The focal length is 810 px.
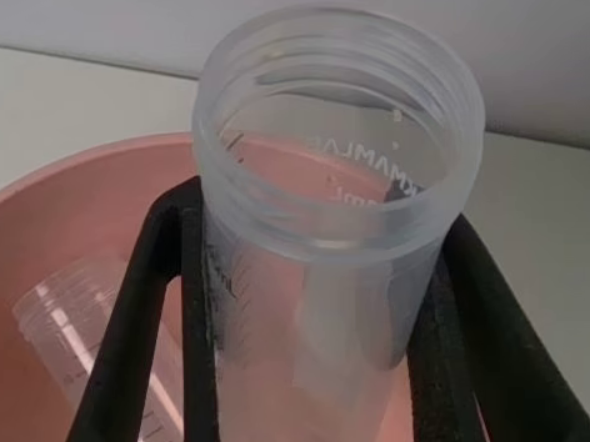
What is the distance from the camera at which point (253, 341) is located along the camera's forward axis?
11.1 centimetres

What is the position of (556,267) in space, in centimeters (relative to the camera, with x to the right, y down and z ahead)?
(8.2, 1.5, 26.0)

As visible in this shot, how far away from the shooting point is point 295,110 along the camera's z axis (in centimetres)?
12.2

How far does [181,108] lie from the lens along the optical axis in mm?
278

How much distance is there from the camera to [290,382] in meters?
0.115

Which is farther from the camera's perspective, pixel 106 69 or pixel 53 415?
pixel 106 69

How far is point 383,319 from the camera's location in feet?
0.351

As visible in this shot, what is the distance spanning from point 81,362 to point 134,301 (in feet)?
0.304

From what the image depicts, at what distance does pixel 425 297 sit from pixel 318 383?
0.020 metres

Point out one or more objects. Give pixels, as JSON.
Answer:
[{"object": "clear test tube", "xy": [319, 315]}]

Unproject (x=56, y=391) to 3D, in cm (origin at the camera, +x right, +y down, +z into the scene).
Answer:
(-6.4, 4.6, 21.2)

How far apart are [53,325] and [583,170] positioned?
0.181m

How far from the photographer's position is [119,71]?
0.925 ft

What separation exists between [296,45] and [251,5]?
0.132 metres

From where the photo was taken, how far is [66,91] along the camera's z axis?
27.8 centimetres

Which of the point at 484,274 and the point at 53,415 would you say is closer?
the point at 484,274

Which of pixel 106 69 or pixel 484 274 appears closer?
pixel 484 274

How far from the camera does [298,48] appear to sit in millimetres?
118
